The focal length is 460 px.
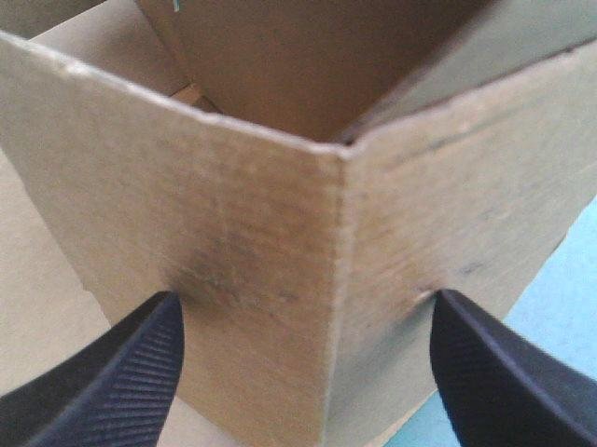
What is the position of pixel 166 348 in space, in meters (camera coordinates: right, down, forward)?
(-0.031, 0.034, 0.109)

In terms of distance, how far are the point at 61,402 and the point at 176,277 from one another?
0.054m

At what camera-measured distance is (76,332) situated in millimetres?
252

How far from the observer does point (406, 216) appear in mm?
82

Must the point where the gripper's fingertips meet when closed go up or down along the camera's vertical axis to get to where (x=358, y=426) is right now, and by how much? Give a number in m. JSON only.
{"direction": "down", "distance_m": 0.046}

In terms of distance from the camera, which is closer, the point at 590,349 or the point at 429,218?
the point at 429,218

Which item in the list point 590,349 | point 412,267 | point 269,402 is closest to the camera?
point 412,267

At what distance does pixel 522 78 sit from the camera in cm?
7.9

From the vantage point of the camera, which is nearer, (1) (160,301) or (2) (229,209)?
(2) (229,209)

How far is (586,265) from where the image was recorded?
24.6 centimetres

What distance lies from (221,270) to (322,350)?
0.092ft

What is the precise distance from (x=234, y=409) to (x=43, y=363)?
0.130m

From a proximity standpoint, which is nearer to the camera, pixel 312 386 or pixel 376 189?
pixel 376 189

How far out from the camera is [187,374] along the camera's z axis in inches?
7.41

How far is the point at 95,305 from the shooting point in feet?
0.853

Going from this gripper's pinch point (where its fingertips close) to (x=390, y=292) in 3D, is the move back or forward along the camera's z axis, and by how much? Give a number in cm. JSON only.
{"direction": "back", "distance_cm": 2.3}

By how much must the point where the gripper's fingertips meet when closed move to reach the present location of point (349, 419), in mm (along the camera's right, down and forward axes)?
(15, 35, 21)

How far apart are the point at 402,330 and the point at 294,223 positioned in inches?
2.44

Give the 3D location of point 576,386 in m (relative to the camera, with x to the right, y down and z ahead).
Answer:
(0.045, 0.030, 0.075)

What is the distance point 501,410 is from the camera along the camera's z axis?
0.276ft

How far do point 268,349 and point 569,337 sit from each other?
18.3 centimetres

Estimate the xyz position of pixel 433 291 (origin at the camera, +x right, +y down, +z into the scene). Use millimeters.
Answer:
(34, 23, 117)

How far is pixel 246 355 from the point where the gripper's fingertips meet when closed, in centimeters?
1.9

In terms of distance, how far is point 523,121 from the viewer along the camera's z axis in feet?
0.287

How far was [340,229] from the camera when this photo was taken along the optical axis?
73 millimetres

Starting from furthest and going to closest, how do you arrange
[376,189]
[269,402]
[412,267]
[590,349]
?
1. [590,349]
2. [269,402]
3. [412,267]
4. [376,189]
